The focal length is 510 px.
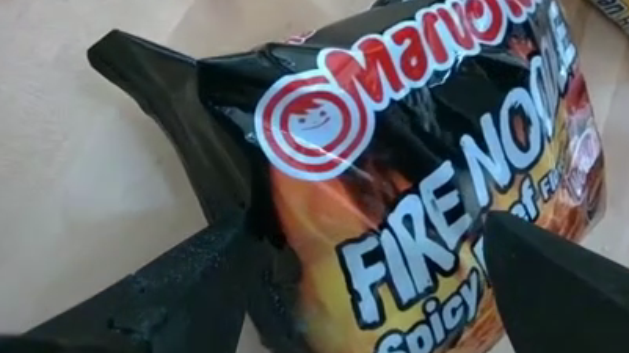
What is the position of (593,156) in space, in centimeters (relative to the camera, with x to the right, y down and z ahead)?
(8.1, -0.6, 14.5)

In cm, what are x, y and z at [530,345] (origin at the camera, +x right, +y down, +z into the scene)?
(3.7, 2.9, 8.8)

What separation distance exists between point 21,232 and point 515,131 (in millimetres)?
111

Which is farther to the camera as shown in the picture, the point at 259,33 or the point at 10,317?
the point at 259,33

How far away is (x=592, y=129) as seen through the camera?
144mm

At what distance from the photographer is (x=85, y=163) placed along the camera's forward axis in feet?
0.372

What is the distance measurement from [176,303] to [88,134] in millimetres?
62

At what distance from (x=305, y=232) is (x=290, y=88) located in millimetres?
27

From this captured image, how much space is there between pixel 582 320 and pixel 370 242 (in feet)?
0.129

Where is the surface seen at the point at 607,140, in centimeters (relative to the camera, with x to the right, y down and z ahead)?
(13.3, -1.6, 22.6)

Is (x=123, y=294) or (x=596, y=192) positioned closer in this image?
(x=123, y=294)

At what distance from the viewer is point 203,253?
83 millimetres

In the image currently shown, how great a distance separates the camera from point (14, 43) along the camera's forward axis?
4.17 inches

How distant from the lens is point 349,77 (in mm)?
98

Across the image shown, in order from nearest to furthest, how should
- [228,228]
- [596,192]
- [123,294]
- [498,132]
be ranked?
[123,294] → [228,228] → [498,132] → [596,192]

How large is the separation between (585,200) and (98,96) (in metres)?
0.131

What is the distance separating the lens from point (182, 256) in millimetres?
82

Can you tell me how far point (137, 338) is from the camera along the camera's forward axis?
0.194 feet

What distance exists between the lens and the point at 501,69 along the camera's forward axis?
117mm

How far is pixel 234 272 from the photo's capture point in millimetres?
90

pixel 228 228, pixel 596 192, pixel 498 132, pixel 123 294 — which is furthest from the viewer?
pixel 596 192

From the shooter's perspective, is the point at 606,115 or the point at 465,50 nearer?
the point at 465,50

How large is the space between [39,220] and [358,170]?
6.8cm
